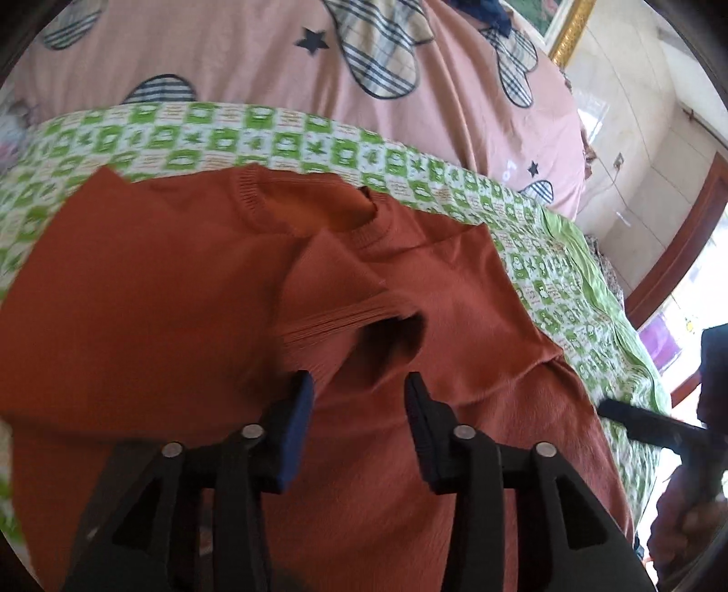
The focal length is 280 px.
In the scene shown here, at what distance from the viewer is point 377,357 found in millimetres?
159

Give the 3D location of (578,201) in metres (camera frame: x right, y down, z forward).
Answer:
(0.729, -0.348, 0.666)

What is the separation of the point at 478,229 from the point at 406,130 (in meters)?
0.207

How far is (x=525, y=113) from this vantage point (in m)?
0.402

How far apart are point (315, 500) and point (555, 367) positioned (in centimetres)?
26.6

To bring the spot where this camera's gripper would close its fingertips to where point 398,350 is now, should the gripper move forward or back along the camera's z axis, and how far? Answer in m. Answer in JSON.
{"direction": "forward", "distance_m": 0.029}

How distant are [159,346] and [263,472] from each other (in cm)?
10.2

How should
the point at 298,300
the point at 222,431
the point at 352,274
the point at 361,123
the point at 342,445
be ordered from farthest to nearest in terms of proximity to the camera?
the point at 361,123 > the point at 352,274 > the point at 298,300 > the point at 342,445 > the point at 222,431

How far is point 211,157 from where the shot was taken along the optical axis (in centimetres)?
24.2

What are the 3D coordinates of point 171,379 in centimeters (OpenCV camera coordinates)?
(-9.4, 3.7, 11.6)

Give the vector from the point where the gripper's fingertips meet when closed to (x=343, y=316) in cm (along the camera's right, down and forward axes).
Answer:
(-0.6, -3.0, 0.6)

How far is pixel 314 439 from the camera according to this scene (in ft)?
0.433

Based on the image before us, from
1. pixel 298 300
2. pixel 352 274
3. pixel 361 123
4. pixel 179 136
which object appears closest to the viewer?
pixel 298 300

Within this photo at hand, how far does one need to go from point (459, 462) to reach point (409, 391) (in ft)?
0.128

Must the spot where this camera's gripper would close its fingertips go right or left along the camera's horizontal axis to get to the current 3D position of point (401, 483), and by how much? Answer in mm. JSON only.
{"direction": "right", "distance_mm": 24}

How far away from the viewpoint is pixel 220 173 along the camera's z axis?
21.7 centimetres

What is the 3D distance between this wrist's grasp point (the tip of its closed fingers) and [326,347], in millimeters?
21

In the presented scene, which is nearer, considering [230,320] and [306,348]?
[306,348]

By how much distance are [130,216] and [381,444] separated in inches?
9.23

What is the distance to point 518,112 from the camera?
39.9 centimetres

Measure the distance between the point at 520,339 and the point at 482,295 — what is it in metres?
0.063

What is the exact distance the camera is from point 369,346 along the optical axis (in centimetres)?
16.1

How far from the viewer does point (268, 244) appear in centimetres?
20.3

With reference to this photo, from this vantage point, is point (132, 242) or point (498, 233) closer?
point (132, 242)

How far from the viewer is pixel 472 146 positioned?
42.9 centimetres

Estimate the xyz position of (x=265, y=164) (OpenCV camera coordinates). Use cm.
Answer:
(-10.2, -15.7, 27.1)

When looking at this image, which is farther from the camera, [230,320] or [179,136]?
[179,136]
